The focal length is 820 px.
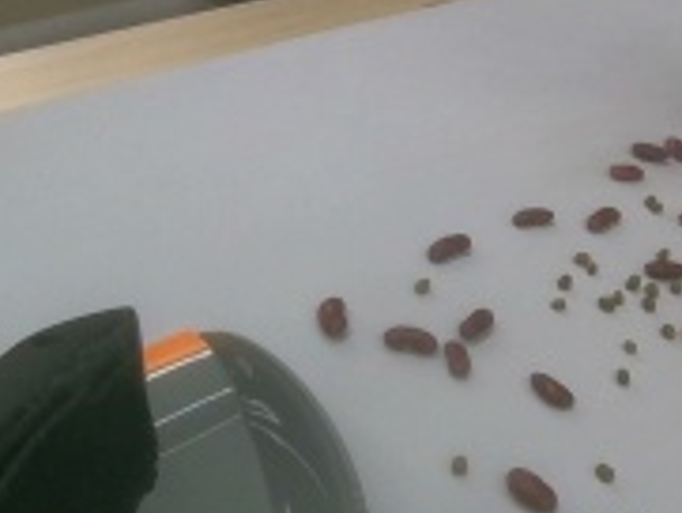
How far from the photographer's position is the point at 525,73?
412 millimetres

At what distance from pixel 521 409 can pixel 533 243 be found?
83mm

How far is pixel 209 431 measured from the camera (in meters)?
0.228

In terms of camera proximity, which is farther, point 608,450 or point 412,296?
point 412,296

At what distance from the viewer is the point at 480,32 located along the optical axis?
453 millimetres

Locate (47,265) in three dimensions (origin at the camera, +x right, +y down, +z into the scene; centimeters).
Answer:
(-9.8, 0.4, 28.8)

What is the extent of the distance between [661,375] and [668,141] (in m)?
0.149

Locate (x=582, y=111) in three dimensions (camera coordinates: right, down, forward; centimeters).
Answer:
(11.6, -6.9, 38.3)

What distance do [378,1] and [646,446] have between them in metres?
0.382

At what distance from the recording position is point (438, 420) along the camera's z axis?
234 millimetres

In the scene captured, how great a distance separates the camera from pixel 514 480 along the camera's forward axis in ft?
0.699

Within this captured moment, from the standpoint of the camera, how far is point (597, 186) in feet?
1.090

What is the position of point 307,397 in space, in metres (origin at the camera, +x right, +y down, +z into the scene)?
(-0.008, 0.035, 0.205)

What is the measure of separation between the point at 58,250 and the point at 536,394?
6.75 inches

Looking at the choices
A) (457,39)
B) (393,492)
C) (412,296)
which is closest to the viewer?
(393,492)

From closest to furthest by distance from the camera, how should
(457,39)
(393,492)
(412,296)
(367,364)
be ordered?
(393,492) → (367,364) → (412,296) → (457,39)

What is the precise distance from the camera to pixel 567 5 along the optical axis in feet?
1.601

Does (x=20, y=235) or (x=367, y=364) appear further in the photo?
(x=20, y=235)

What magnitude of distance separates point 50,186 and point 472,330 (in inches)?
6.84

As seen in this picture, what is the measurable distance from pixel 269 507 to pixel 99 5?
1.463m

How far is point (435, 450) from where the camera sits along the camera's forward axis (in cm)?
22.5

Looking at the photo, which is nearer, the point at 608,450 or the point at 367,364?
the point at 608,450

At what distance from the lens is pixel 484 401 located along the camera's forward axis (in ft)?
0.785
